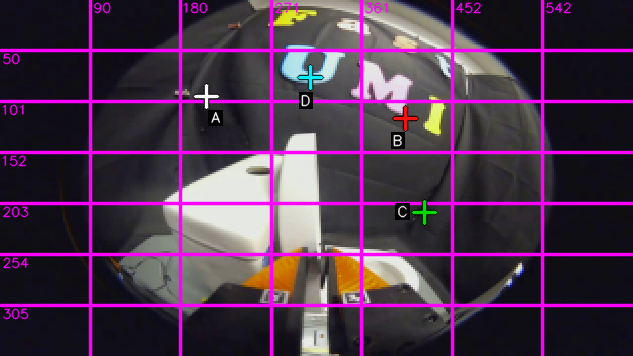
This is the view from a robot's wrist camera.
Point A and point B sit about 119.6 cm from each other.
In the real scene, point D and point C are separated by 133.3 cm, point to point.
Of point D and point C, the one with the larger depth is point C.
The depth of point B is 79.2 cm.
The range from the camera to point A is 63.2 cm.
